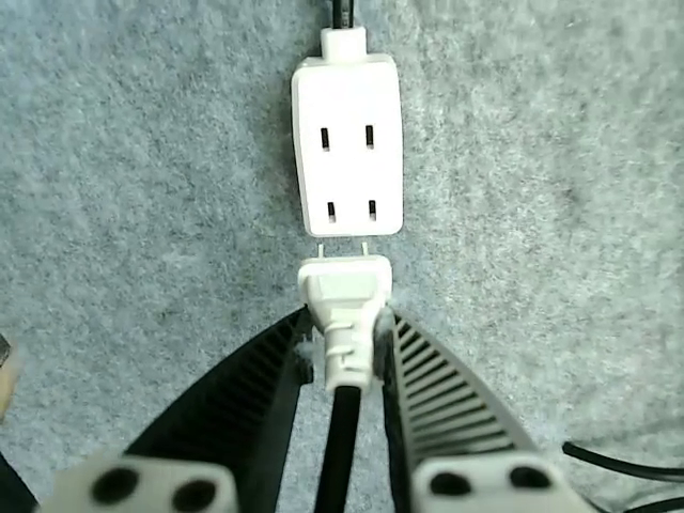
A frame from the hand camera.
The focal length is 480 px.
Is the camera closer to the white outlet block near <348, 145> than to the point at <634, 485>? Yes.
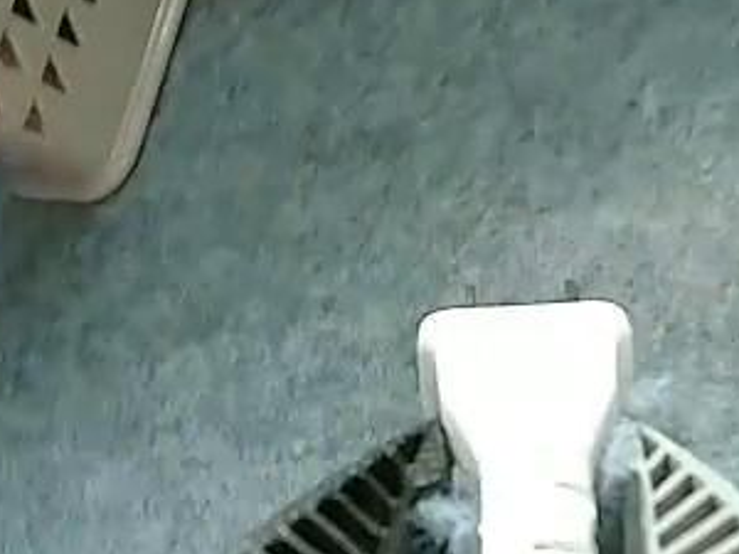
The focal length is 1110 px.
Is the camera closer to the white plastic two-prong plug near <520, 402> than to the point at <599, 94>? Yes.
